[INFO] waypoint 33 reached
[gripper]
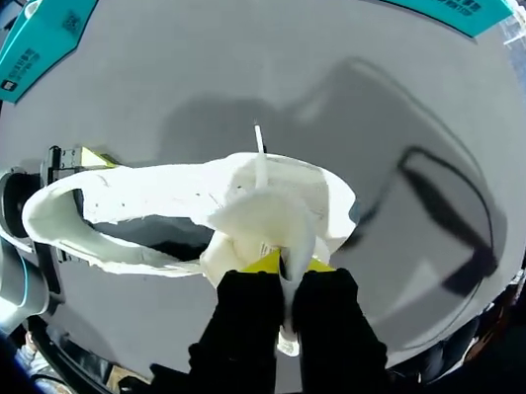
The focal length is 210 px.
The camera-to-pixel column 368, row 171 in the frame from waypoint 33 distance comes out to 0.195 m.
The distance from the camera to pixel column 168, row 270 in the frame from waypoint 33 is 0.194 m.
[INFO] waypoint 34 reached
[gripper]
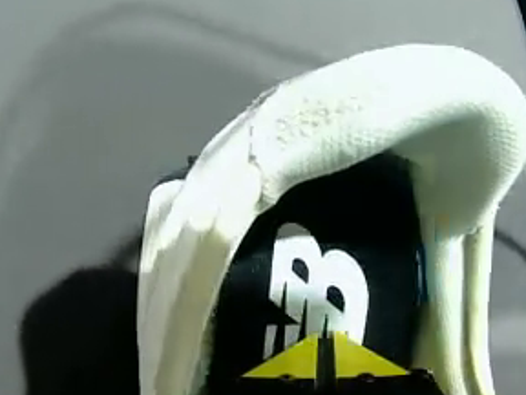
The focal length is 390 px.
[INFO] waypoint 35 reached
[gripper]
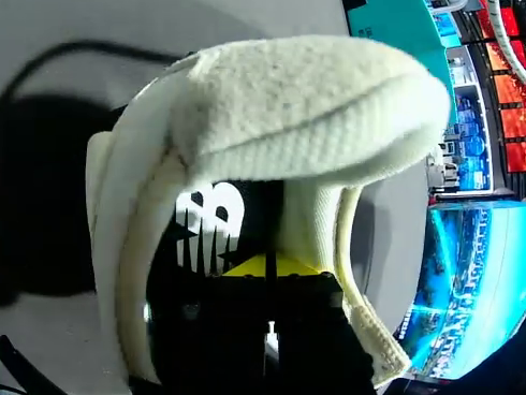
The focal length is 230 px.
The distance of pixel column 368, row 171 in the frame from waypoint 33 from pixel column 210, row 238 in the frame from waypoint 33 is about 0.176 m.
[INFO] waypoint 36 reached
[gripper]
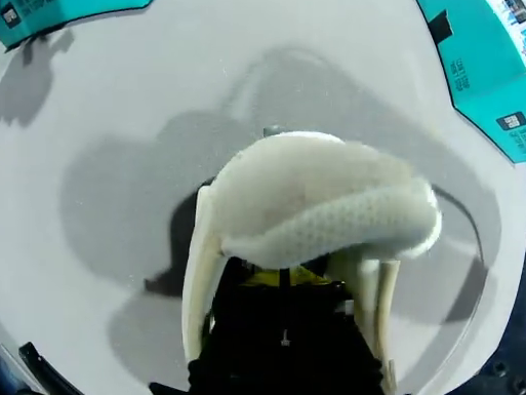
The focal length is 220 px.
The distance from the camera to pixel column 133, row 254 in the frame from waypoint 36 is 0.133 m.
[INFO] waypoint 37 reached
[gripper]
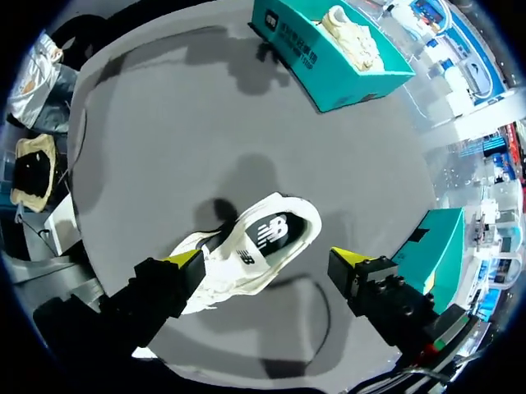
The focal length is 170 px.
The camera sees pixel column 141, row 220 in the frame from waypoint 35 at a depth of 0.064 m.
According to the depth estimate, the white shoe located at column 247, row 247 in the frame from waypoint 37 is 0.192 m from the camera.
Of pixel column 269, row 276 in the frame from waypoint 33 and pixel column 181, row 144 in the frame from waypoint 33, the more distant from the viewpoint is pixel column 181, row 144 in the frame from waypoint 33.
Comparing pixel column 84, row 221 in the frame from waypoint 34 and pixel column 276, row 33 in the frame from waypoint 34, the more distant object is pixel column 276, row 33 in the frame from waypoint 34.
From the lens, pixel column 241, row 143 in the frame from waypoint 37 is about 0.299 m away.
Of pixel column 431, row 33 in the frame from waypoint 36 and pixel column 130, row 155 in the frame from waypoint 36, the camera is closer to pixel column 130, row 155 in the frame from waypoint 36.
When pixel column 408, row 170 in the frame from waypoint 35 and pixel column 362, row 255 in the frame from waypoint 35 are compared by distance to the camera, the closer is pixel column 362, row 255 in the frame from waypoint 35.
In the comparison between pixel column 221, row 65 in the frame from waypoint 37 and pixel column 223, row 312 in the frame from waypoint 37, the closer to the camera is pixel column 223, row 312 in the frame from waypoint 37.
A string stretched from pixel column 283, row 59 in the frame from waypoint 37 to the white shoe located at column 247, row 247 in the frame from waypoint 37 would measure 0.413 m.
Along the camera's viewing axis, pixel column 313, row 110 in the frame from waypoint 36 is 0.158 m out.
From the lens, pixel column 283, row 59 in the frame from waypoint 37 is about 0.337 m away.
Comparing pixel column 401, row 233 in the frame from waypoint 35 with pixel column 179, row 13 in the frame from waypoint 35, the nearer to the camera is pixel column 179, row 13 in the frame from waypoint 35.
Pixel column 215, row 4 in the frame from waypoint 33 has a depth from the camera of 0.176 m.
